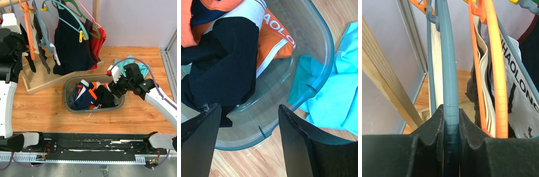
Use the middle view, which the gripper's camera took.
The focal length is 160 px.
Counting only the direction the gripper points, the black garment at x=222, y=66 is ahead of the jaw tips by 6 cm.
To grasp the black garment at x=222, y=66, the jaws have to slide left.
